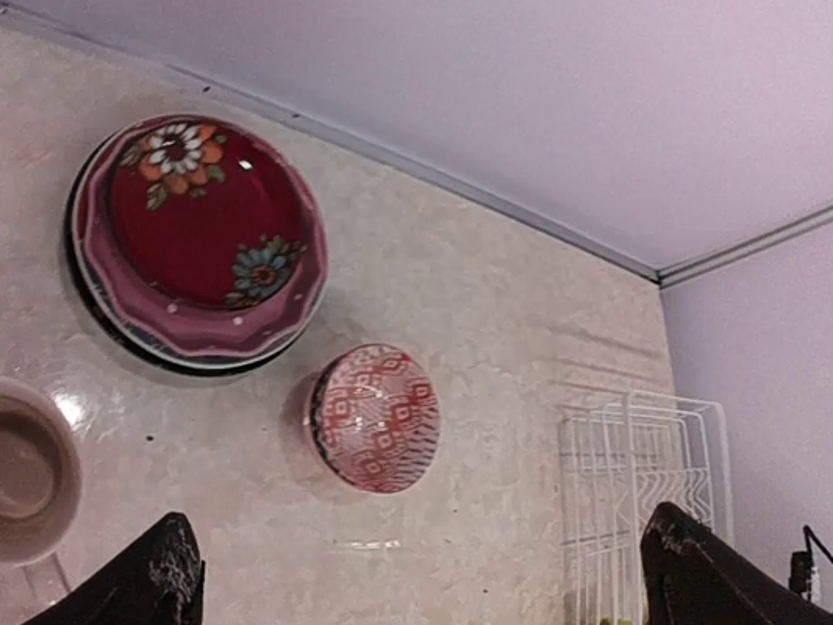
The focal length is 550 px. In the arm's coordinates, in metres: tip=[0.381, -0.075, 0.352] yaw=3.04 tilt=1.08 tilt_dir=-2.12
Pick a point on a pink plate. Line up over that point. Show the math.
Pink plate: at (246, 335)
Going straight down, the gripper lands at: (120, 510)
Offset right in the picture ≈ 0.070 m
Offset up in the picture ≈ 0.138 m
Picture right, in the arm's axes = (cos(yaw), sin(yaw)) = (cos(3.04), sin(3.04)) = (-0.995, 0.101)
Picture up, in the arm's axes = (-sin(yaw), cos(yaw)) = (-0.101, -0.995)
Move = offset right × picture right + offset up × picture up = 0.070 × (-0.995, 0.101) + 0.138 × (-0.101, -0.995) = (-0.084, -0.130) m
Goal = tip + move = (0.381, -0.075) + (-0.084, -0.130) = (0.297, -0.205) m
Length of the move = √((-0.084)² + (-0.130)²) = 0.155 m
Lined up before the move (within 0.02 m)? 0.155 ≥ 0.02, so no
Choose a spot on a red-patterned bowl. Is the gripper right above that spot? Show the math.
Red-patterned bowl: at (371, 417)
Going straight down, the gripper lands at: (120, 510)
Offset right in the picture ≈ 0.197 m
Offset up in the picture ≈ 0.096 m
Picture right, in the arm's axes = (cos(yaw), sin(yaw)) = (cos(3.04), sin(3.04)) = (-0.995, 0.101)
Picture up, in the arm's axes = (-sin(yaw), cos(yaw)) = (-0.101, -0.995)
Move = offset right × picture right + offset up × picture up = 0.197 × (-0.995, 0.101) + 0.096 × (-0.101, -0.995) = (-0.206, -0.076) m
Goal = tip + move = (0.381, -0.075) + (-0.206, -0.076) = (0.175, -0.151) m
Length of the move = √((-0.206)² + (-0.076)²) = 0.220 m
Lined up (within 0.02 m)? 0.220 ≥ 0.02, so no
